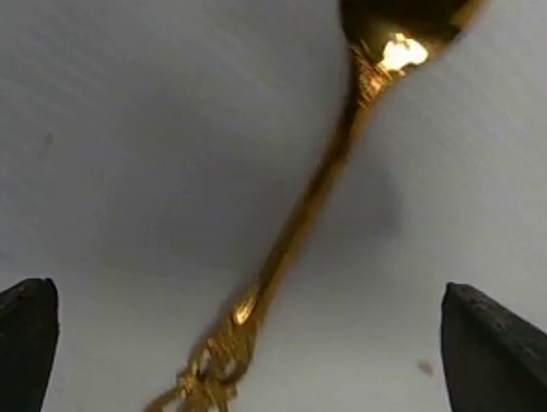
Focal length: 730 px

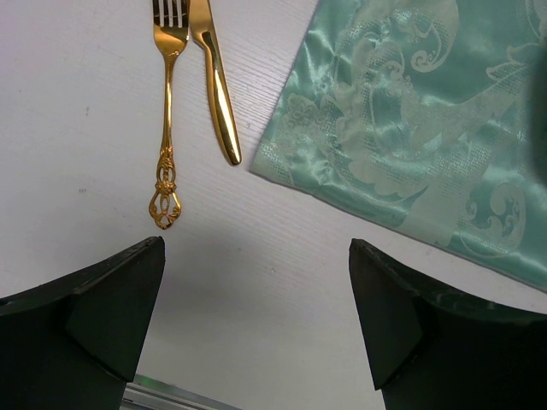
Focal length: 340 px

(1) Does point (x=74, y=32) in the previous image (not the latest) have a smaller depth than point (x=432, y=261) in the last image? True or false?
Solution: true
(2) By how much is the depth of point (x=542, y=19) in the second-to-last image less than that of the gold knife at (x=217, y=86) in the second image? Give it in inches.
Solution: 5.0 inches
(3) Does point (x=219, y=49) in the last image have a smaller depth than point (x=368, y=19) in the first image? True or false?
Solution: false
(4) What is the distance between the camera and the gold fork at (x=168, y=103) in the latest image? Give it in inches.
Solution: 10.4 inches
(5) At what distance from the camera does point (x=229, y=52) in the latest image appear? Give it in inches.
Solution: 10.4 inches
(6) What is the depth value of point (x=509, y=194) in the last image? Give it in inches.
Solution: 11.7 inches
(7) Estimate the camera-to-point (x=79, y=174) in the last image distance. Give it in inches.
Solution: 10.5 inches
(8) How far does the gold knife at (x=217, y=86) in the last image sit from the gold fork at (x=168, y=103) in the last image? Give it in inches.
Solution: 1.6 inches
